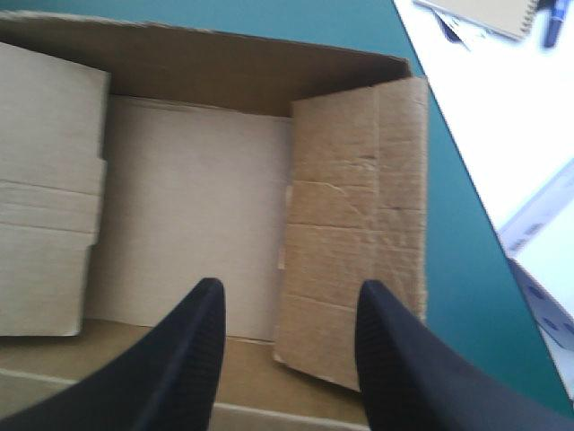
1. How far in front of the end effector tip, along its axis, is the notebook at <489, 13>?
36.0 centimeters
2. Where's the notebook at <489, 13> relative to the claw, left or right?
right
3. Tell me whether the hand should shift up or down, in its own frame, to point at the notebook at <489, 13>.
up
